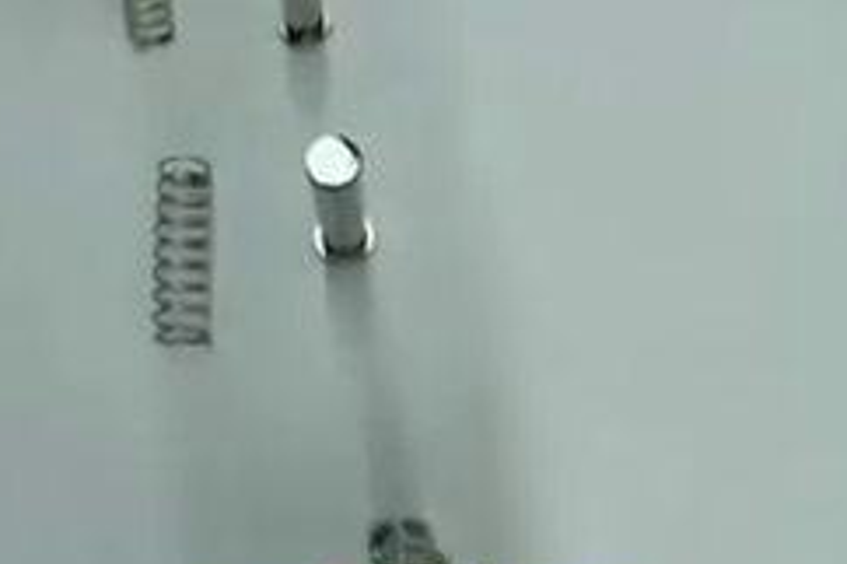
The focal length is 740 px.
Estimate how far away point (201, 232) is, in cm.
20.7
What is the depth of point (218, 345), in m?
0.198
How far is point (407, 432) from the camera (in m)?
0.193
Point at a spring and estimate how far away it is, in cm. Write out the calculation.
Pixel: (183, 271)
Opposite edges: (182, 155), (182, 345)
Apparent size = 345 - 155 = 190 px
Real size ≈ 5.5 cm
Depth = focal length * real size / apparent size = 740 * 5.5 / 190 = 21.4 cm
